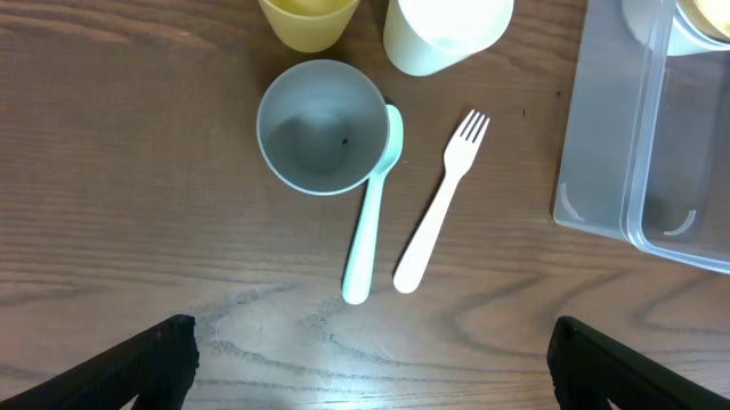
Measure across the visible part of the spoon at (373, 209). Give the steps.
True size ≈ 16.0 cm
Endpoints: (352, 303), (396, 109)
Size in pixels = √((396 - 352)² + (303 - 109)²) = 199 px
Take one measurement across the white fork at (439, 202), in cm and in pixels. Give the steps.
True size ≈ 16.4 cm
Endpoints: (403, 291), (477, 111)
Size in pixels = √((477 - 403)² + (291 - 111)²) = 195 px
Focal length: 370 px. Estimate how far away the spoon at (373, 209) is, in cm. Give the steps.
Distance from the camera = focal length × true size / size in pixels = 370 × 16.0 / 199 = 29.7 cm
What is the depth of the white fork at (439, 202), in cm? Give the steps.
Distance from the camera = focal length × true size / size in pixels = 370 × 16.4 / 195 = 31.1 cm
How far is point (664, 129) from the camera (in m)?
0.347
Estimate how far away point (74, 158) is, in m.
0.266
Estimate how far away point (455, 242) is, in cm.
31.7
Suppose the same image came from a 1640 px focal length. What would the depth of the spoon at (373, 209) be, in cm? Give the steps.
Distance from the camera = focal length × true size / size in pixels = 1640 × 16.0 / 199 = 131.9 cm
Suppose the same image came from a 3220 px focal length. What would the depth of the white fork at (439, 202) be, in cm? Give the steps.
Distance from the camera = focal length × true size / size in pixels = 3220 × 16.4 / 195 = 270.8 cm
